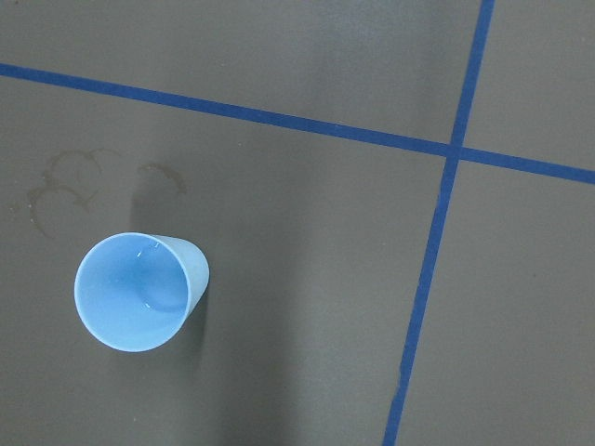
How far away from the viewer does the cup at x=139, y=290 sit?
A: 50 centimeters
B: 35 centimeters
Answer: B
Which of these two is further from the camera: the spot at x=316, y=342, the spot at x=90, y=311?
A: the spot at x=90, y=311
B: the spot at x=316, y=342
Answer: B
What's the camera's distance to the spot at x=270, y=103?
A: 35 centimeters
B: 70 centimeters
Answer: A
How far away from the viewer does the spot at x=288, y=40 sit?
A: 34 centimeters
B: 22 centimeters
Answer: A
If you stretched a string from the cup at x=139, y=290 straight to the spot at x=270, y=103, how long would it be?
A: 9 centimeters
B: 82 centimeters
C: 39 centimeters
D: 18 centimeters
Answer: D
